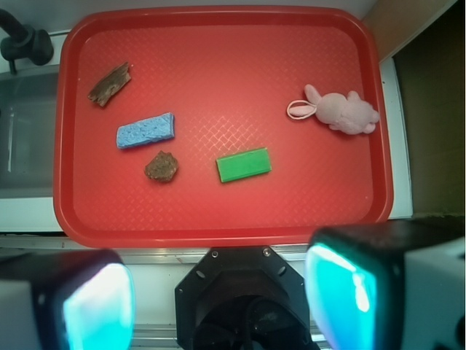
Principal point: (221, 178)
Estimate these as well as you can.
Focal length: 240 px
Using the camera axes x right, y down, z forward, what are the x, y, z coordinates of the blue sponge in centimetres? (-7.8, -5.7, 27.9)
